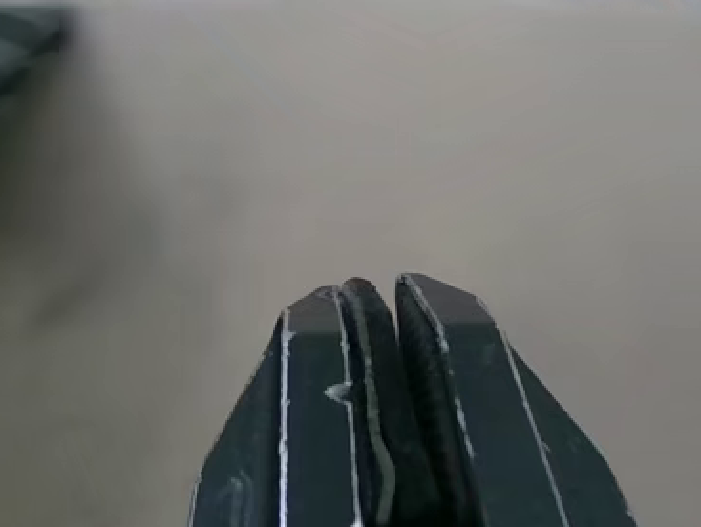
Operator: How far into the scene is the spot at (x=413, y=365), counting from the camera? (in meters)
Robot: ~0.074 meters
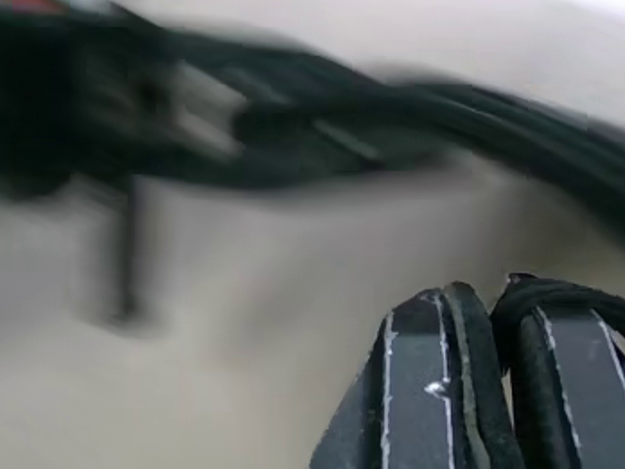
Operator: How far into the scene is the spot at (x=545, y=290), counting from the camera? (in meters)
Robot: ~0.082 meters
